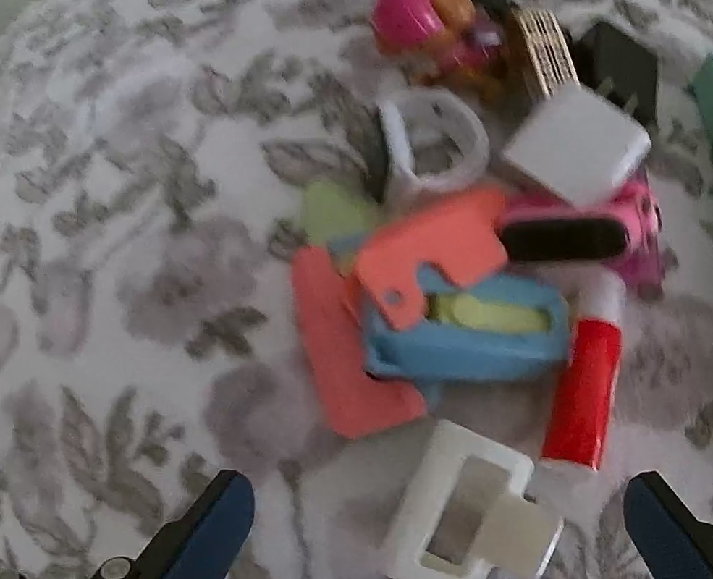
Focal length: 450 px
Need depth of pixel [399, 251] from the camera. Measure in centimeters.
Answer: 13.5 centimeters
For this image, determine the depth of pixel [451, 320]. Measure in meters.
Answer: 0.132 meters
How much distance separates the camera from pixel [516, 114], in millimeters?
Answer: 185 millimeters
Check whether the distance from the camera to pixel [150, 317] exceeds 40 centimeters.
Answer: no
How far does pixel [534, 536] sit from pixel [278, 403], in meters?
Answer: 0.101 meters
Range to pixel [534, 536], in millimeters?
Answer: 114 millimeters
